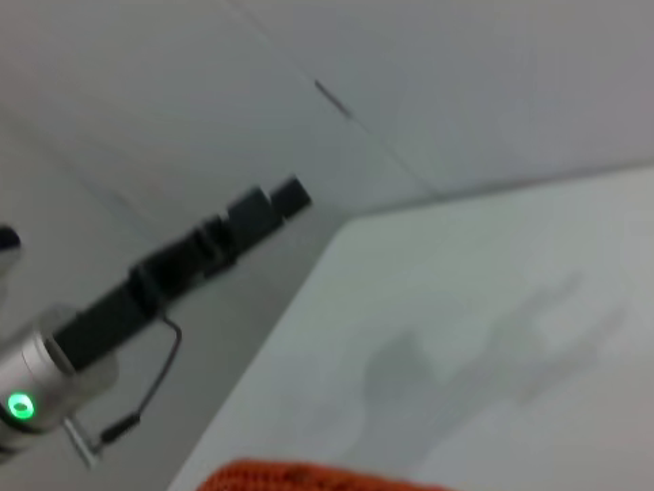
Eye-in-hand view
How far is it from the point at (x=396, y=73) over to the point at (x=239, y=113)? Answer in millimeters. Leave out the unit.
213
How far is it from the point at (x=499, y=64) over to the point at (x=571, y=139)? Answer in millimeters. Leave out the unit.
78
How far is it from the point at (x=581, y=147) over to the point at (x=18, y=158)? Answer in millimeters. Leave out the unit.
807
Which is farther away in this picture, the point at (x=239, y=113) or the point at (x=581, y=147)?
point at (x=239, y=113)
